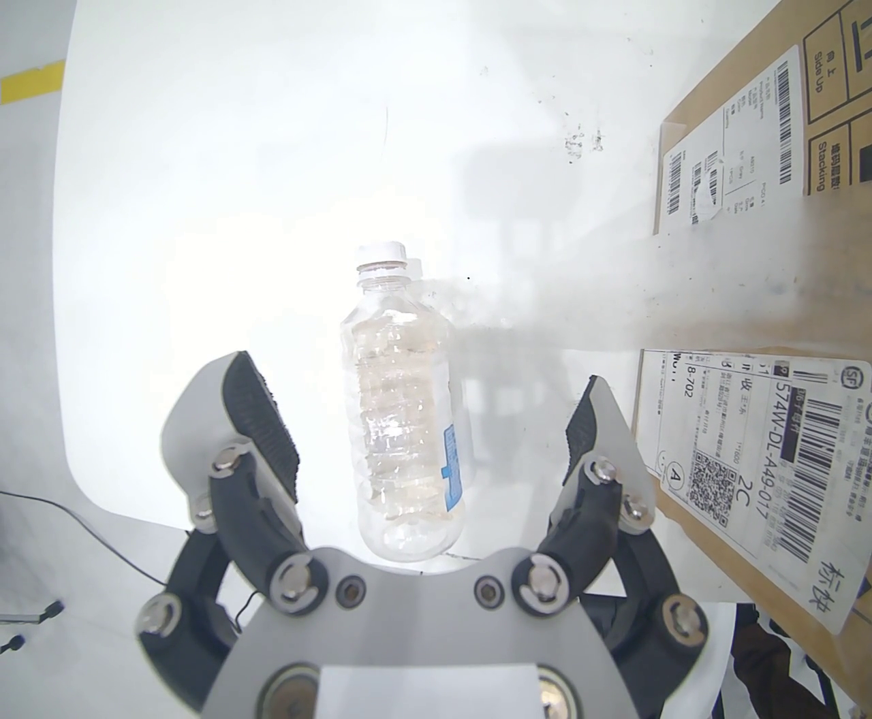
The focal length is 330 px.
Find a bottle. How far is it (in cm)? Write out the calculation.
Position in the image: (395, 340)
Edges: (389, 242), (413, 560)
Size in the image = sqrt((413 - 389)**2 + (560 - 242)**2) = 319 px
True size ~ 17.8 cm
Distance = focal length * true size / size in the image = 330 * 17.8 / 319 = 18.4 cm
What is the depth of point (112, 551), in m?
1.041
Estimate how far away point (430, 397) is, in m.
0.177
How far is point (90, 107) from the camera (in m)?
0.227
